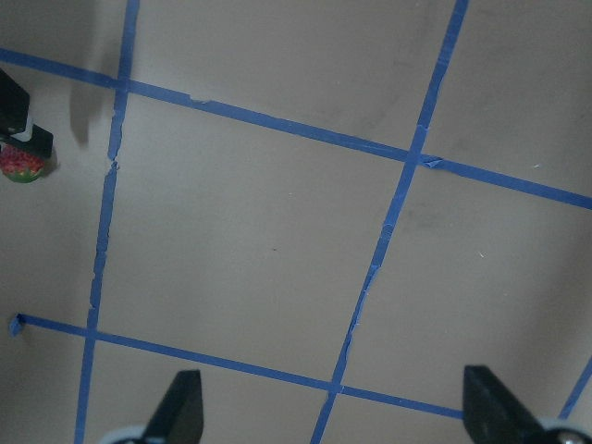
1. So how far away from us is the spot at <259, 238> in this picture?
379 mm
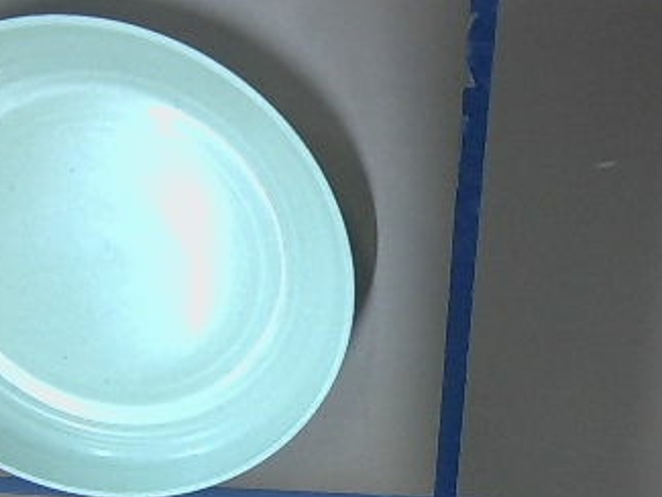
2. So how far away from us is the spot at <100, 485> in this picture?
398 mm
